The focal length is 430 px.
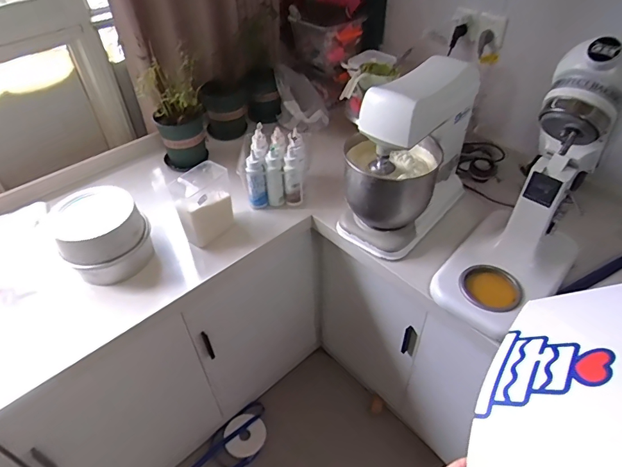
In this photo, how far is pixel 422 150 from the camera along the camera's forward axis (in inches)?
41.64

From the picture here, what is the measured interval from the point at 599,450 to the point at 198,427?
51.56 inches

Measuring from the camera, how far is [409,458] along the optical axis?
1473 millimetres

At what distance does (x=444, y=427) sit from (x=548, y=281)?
56.1 cm

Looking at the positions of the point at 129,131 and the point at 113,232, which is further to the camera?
the point at 129,131

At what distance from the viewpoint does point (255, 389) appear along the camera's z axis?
5.175 feet

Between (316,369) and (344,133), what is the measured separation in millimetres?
895

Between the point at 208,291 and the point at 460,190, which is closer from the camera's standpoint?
the point at 460,190

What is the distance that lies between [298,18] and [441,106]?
74.8 centimetres

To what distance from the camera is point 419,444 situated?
1479 millimetres

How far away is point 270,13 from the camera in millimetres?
1502

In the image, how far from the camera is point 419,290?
3.337ft

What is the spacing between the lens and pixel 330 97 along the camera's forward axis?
63.15 inches

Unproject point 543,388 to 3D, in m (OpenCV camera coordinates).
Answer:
(0.210, 0.140, 0.387)

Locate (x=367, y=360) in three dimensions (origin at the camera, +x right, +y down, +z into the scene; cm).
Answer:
(19.3, 43.4, 145.7)

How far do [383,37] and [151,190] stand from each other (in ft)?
3.58

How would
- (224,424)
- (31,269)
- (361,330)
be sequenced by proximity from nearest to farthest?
1. (31,269)
2. (361,330)
3. (224,424)

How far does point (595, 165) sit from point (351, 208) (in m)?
0.54

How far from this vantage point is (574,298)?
47.8 cm

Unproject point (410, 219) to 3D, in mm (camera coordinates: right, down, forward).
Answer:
(243, -35, 1040)

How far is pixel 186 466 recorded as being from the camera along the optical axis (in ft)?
4.75

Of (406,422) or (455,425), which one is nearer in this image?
(455,425)

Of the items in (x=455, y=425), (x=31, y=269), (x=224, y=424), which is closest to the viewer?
(x=31, y=269)
